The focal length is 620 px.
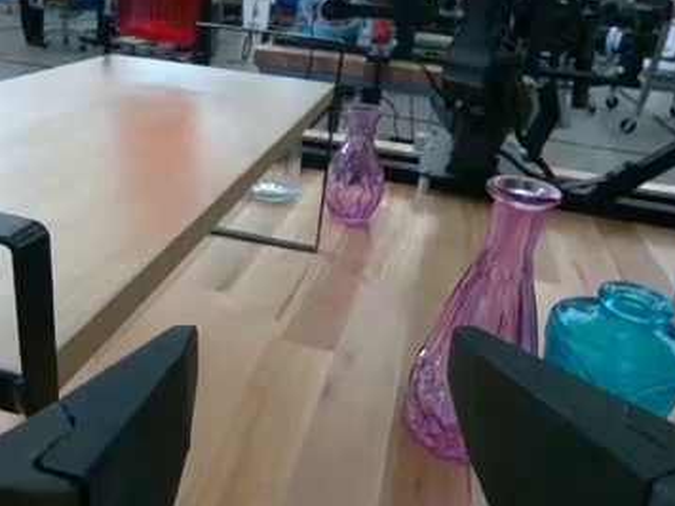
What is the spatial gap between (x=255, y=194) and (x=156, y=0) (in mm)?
269

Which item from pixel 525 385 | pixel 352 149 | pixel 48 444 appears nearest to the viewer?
pixel 48 444

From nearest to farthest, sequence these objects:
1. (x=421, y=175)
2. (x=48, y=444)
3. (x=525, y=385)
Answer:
(x=48, y=444), (x=525, y=385), (x=421, y=175)

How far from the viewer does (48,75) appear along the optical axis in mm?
407

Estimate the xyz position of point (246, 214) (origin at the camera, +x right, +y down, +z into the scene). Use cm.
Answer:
(-9.2, -3.9, 61.0)

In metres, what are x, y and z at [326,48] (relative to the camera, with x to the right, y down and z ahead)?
(-0.038, -0.614, 1.848)

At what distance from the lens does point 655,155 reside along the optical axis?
2.316 feet

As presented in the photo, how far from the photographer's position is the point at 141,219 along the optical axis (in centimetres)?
21.1

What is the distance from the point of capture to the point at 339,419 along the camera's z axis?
0.352 meters

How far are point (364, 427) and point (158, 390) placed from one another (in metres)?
0.282

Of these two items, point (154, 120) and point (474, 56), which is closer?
point (154, 120)

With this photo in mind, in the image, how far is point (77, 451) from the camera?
61 mm

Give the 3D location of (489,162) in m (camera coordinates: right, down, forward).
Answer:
(0.173, -0.105, 0.731)

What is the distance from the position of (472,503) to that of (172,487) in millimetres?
254

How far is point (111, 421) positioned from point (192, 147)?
244mm

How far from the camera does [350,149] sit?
1.968 ft

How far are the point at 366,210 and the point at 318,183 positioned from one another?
11.7 centimetres

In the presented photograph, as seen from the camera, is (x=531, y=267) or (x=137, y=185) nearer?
(x=137, y=185)

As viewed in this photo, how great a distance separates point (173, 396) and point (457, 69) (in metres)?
0.657

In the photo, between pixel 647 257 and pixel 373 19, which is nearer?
pixel 647 257

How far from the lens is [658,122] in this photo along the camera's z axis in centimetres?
523.7

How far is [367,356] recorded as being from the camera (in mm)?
411

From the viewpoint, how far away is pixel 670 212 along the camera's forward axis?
2.362 ft
